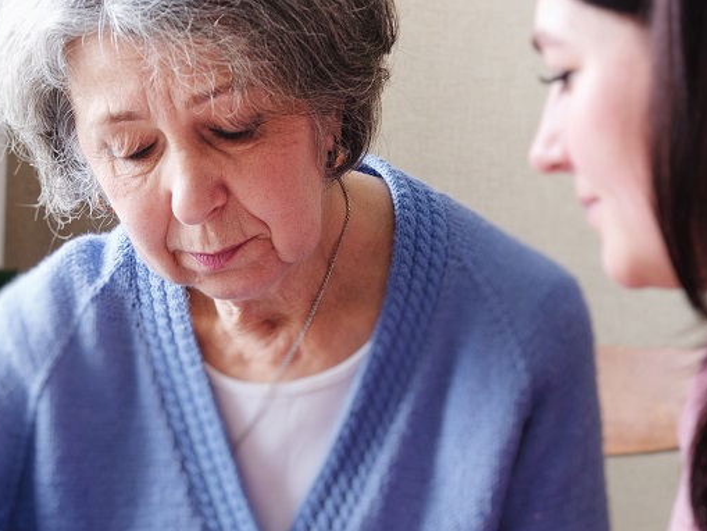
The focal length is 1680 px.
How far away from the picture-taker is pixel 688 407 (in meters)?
1.02

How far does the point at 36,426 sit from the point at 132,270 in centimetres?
15

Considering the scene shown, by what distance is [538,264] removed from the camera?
1404mm

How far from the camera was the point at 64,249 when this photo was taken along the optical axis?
1428 millimetres

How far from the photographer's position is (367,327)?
1.38 metres

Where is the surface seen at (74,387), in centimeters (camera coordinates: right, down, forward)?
(-22, 10, 136)

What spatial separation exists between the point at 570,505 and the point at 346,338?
0.23 meters

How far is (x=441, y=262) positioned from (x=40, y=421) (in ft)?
1.14

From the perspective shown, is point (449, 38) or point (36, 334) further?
point (449, 38)

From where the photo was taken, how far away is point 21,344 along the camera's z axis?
137cm

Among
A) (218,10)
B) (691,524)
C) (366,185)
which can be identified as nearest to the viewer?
(691,524)

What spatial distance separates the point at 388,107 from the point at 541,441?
0.30 metres

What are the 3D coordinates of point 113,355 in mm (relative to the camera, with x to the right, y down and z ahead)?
(-195, 73, 1377)

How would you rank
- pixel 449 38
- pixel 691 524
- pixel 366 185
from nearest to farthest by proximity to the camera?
1. pixel 691 524
2. pixel 366 185
3. pixel 449 38

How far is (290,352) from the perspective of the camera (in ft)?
4.51

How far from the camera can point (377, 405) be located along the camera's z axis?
133 cm

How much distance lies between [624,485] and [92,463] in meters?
1.16

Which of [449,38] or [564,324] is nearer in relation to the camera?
[564,324]

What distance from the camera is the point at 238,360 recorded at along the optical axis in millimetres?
1384

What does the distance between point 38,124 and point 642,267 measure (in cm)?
63

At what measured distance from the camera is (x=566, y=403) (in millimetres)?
1344

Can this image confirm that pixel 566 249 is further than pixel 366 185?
Yes

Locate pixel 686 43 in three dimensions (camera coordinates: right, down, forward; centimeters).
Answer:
(15, -10, 77)
